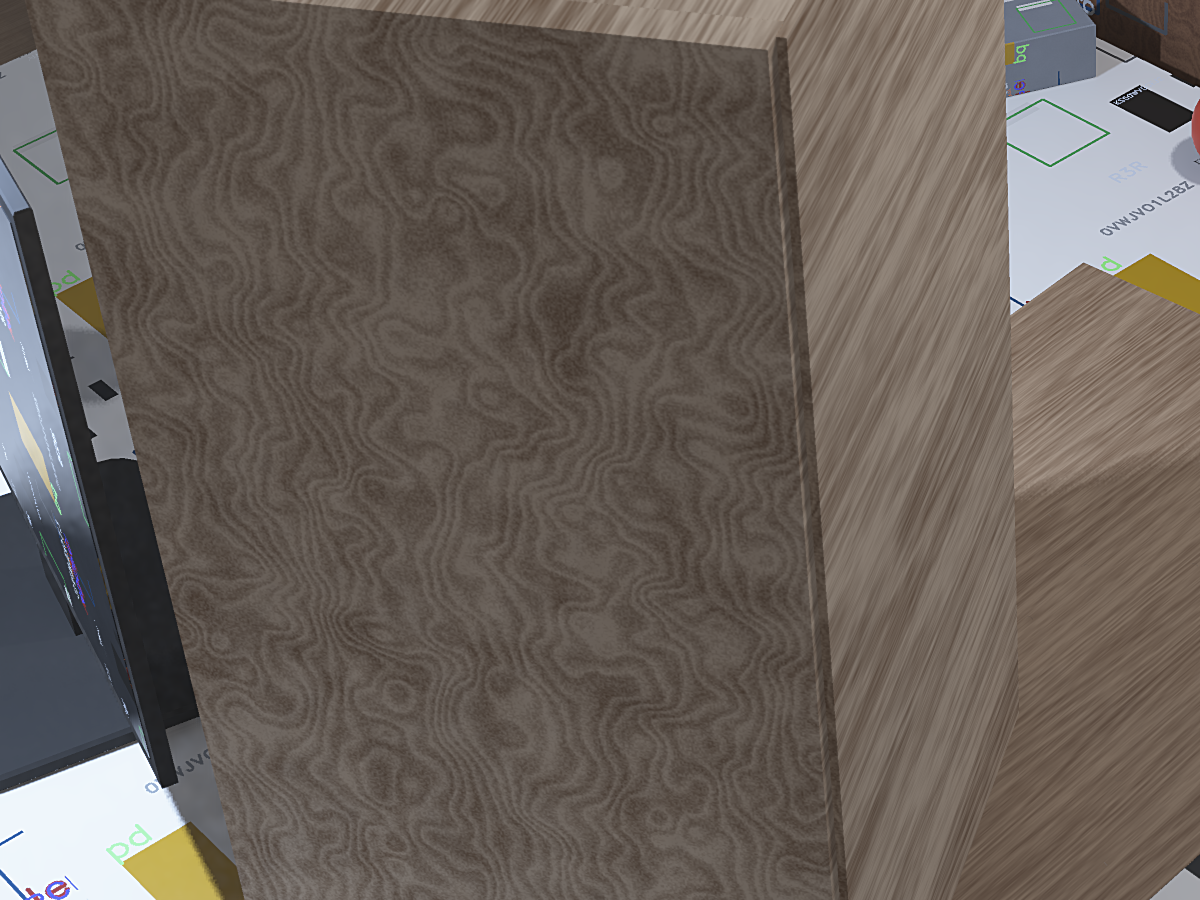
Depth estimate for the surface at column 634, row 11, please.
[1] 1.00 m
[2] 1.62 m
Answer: 1
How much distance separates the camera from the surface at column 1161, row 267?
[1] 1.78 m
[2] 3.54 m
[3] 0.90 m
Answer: 1
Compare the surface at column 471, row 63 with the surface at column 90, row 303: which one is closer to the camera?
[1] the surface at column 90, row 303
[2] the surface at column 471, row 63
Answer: 2
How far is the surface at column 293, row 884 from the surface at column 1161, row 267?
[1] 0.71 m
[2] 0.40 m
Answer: 1
